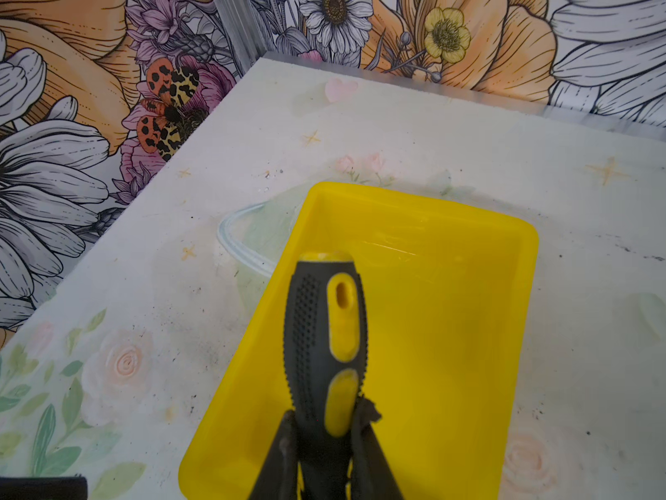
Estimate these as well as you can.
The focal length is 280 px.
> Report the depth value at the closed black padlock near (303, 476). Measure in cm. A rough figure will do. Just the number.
not in frame
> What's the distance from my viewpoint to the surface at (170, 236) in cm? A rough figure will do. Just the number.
37
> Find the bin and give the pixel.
(421, 207)
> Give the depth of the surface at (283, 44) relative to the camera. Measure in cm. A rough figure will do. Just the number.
51
